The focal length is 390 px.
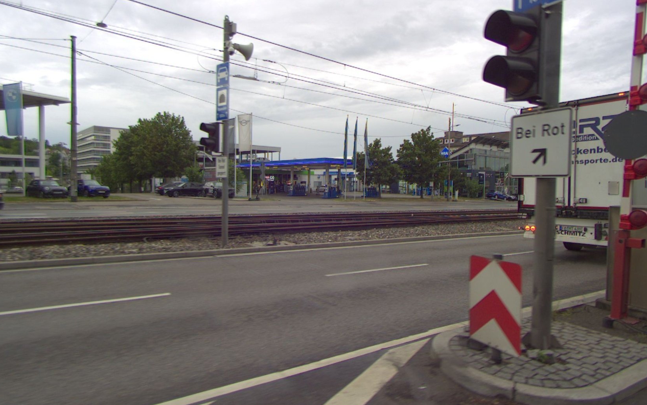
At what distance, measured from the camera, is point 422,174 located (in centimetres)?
5633

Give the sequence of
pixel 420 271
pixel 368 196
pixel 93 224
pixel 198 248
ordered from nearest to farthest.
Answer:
1. pixel 420 271
2. pixel 198 248
3. pixel 93 224
4. pixel 368 196

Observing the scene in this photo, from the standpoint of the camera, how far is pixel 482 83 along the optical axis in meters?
3.94

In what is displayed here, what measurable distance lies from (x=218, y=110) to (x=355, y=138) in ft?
129

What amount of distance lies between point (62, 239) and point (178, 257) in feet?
11.2

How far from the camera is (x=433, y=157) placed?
5580 cm

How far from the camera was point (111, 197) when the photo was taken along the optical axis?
29112 mm

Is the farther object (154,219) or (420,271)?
(154,219)

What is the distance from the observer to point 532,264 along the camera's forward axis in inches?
413

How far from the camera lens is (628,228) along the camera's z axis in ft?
16.5

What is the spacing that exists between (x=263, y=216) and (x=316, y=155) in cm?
3543

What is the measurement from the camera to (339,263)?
28.8 feet

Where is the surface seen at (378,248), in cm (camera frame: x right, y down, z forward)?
(160, 128, 1138)

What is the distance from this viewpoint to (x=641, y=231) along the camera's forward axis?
5.16m

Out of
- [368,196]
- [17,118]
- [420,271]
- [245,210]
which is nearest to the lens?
[420,271]

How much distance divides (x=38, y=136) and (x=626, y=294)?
44.6 m

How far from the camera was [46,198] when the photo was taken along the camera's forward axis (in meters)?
25.9

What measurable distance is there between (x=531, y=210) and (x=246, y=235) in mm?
8279

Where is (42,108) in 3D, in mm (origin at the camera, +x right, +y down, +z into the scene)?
(-27251, -8749, 36214)

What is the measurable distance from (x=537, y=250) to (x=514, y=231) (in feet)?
2.44

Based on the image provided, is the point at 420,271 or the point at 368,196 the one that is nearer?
the point at 420,271

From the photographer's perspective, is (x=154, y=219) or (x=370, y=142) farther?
(x=370, y=142)

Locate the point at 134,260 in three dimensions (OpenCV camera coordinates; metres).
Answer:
(-4.11, 1.21, 8.26)
